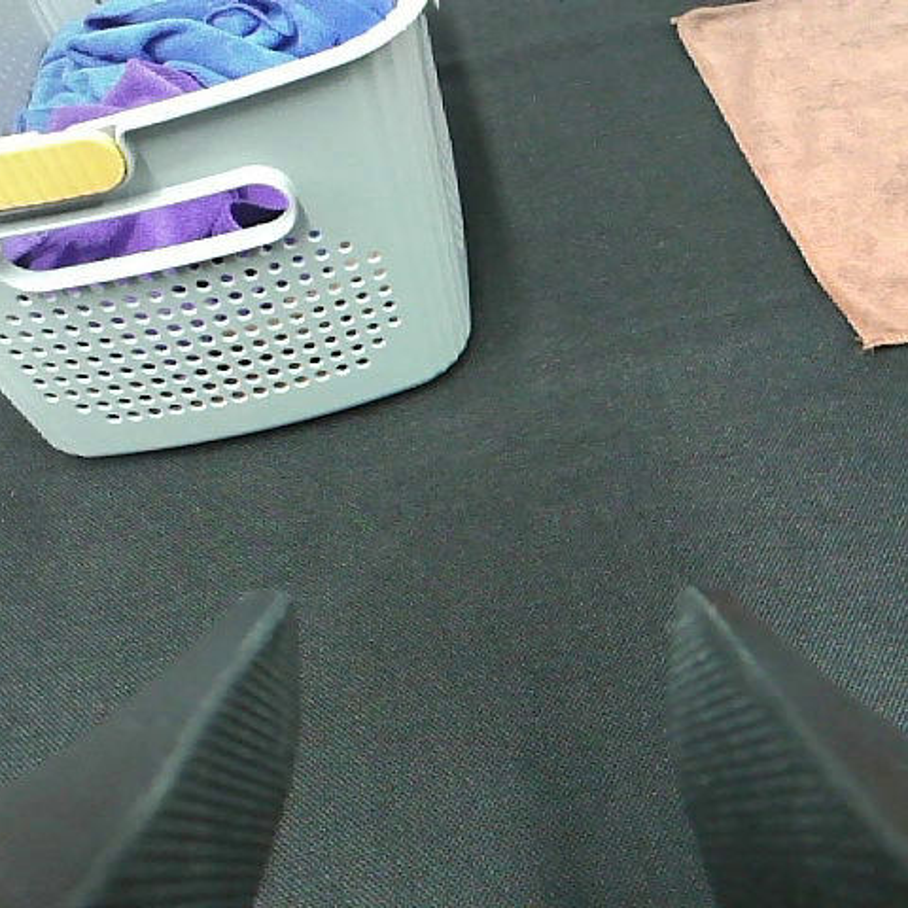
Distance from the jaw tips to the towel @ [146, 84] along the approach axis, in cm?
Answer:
In the gripper's forward direction, the gap from the tips to the towel @ [146, 84] measures 36.4cm.
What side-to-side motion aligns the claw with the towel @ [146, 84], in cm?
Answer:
The left/right gap between the gripper fingers and the towel @ [146, 84] measures 15.0cm to the left.
